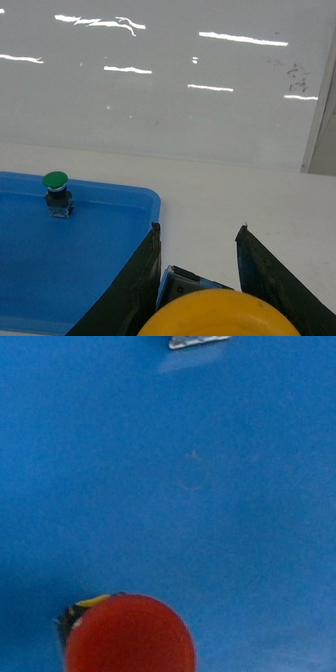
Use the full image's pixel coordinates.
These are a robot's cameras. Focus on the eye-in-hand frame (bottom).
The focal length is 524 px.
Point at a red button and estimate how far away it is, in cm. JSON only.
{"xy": [128, 659], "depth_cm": 14.9}
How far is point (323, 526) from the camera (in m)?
0.246
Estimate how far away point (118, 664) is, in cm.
14.9
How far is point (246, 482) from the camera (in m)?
0.244
